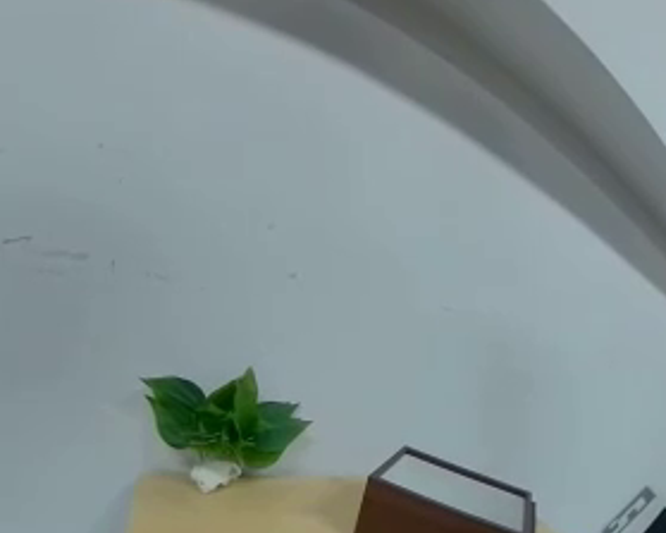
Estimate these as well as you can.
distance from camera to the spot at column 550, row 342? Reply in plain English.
About 64.6 cm.

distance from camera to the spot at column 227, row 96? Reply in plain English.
About 50.2 cm.

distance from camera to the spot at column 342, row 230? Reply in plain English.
About 54.1 cm.

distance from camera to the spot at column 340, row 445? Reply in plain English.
About 54.1 cm.

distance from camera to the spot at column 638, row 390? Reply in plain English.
About 75.6 cm.

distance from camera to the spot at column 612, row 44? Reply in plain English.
About 45.6 cm.

